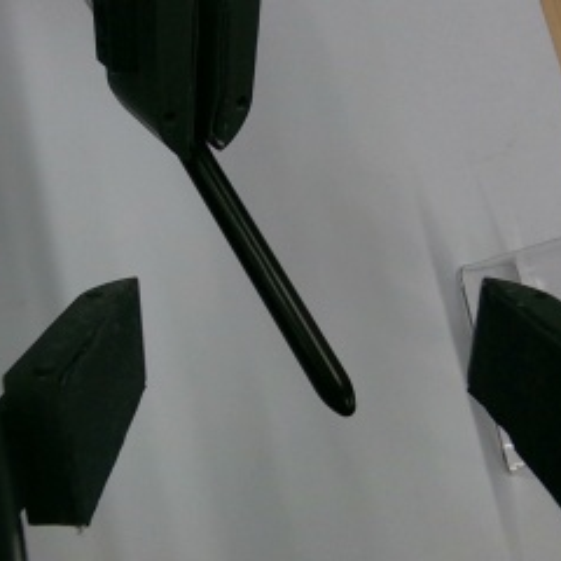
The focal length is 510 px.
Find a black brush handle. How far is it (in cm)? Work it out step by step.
Position in the image: (291, 312)
Endpoints: (193, 152), (349, 412)
Apparent size = sqrt((349 - 193)**2 + (412 - 152)**2) = 303 px
Actual size ~ 6.6 cm
Depth = focal length * actual size / apparent size = 510 * 6.6 / 303 = 11.1 cm
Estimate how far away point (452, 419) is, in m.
0.285
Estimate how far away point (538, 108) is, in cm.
39.2
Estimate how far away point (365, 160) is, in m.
0.296
